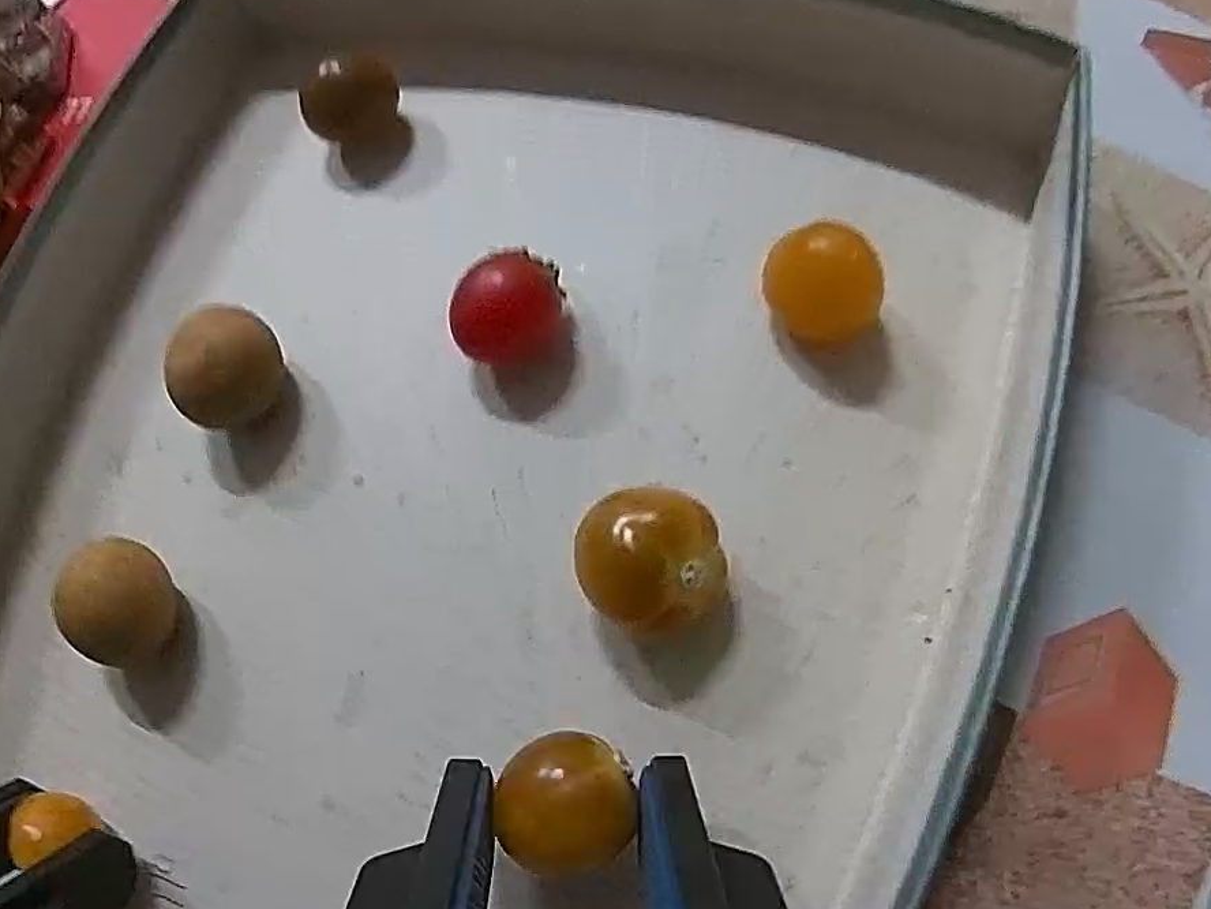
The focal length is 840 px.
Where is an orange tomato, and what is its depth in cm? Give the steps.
Pixel: (565, 805)
Endpoints: (564, 730), (564, 875)
Span in pixels = 875 - 730 = 145 px
Actual span: about 2.1 cm
Distance from the camera = focal length * actual span / span in pixels = 840 * 2.1 / 145 = 12.2 cm
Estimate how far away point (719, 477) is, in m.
0.143
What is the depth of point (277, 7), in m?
0.175
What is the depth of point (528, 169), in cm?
16.4
